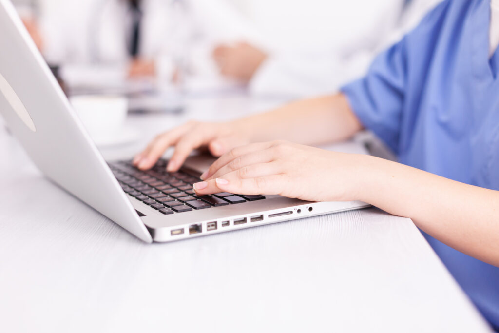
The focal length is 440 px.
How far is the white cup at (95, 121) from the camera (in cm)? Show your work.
Edge pixels: (71, 105), (127, 105)
True size ≈ 10.0 cm
Size in the image = 127 - 71 = 56 px
Depth = focal length × true size / size in the image = 440 × 10.0 / 56 = 78.6 cm
